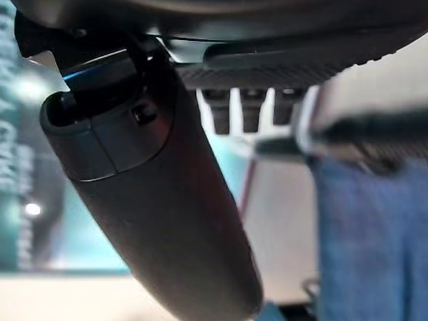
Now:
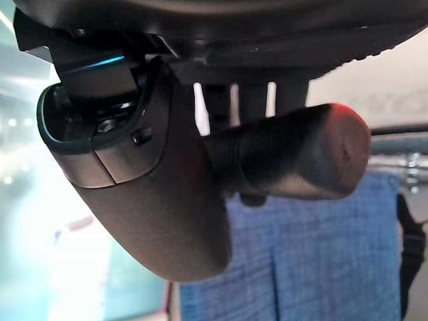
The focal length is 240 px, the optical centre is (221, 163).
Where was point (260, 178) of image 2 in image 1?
moved
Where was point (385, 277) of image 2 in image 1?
out of view
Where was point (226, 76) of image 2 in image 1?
on the gripper
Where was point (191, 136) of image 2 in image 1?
on the gripper
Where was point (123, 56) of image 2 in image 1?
on the gripper
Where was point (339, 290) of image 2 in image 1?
out of view
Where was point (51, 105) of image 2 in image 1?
on the gripper
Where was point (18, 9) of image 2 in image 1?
on the gripper
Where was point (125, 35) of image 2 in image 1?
on the gripper
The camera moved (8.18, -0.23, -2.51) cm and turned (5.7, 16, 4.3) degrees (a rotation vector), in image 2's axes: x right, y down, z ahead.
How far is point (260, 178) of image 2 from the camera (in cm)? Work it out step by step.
Match in image 1: it moved, so can't triangulate
Depth by eye ≈ 8.9 cm
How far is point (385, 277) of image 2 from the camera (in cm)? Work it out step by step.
Match in image 1: out of view, so can't triangulate
Depth by eye ≈ 33.6 cm
